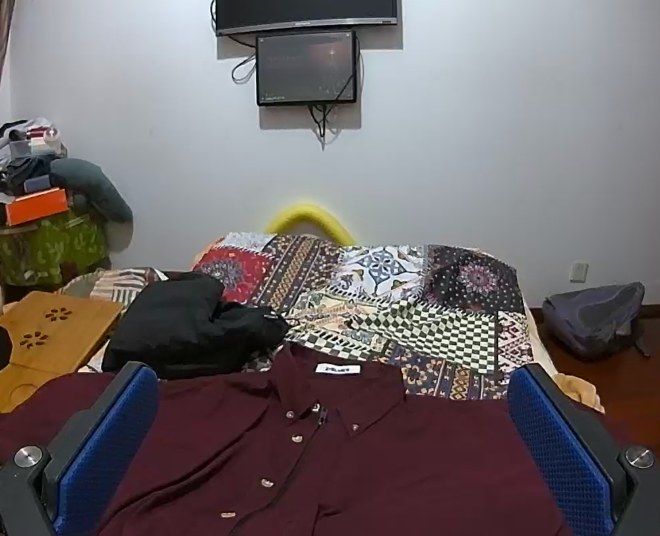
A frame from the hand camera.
Roughly how much farther back than point (402, 95) is point (117, 236), in meters? 0.38m
Could you check which is nearer to the camera, point (76, 282) or point (11, 270)? point (76, 282)
How far into the scene is point (141, 55), counting from the camera, in meters? 1.58m
Camera-to-point (86, 214) range, in meters? 1.70m
What's the distance from my viewpoint to point (332, 120), in meters? 1.61m
